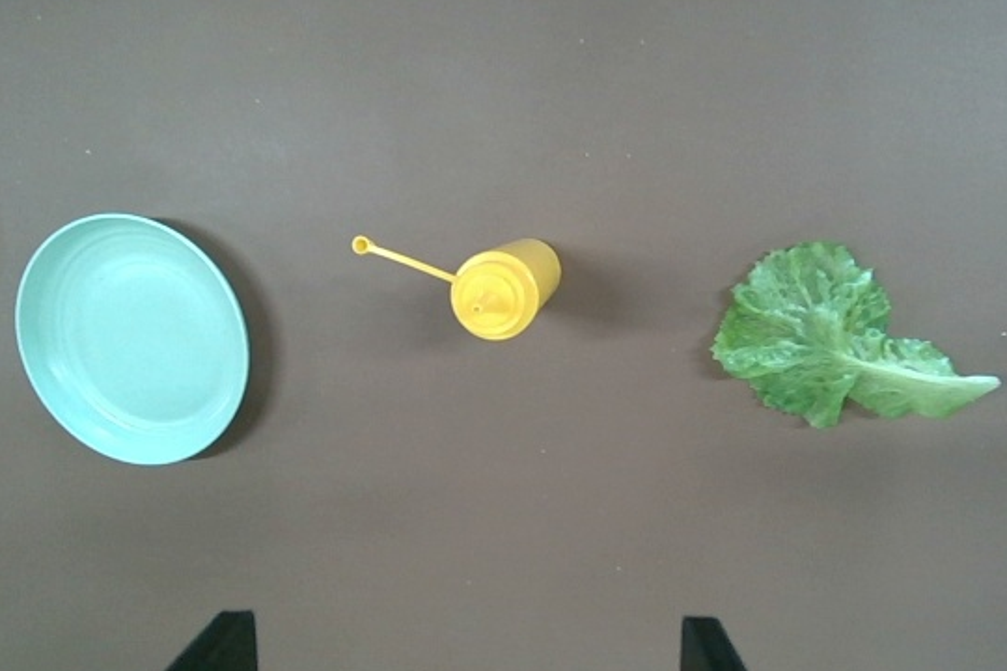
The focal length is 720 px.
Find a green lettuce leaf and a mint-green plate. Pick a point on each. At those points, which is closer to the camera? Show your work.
Green lettuce leaf: at (802, 334), depth ≈ 48.4 cm
Mint-green plate: at (131, 325), depth ≈ 57.3 cm
Comparison: 48.4 < 57.3
Closer to the camera: green lettuce leaf
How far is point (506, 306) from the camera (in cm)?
37.6
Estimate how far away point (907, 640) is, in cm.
53.8
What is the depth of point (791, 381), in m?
0.499
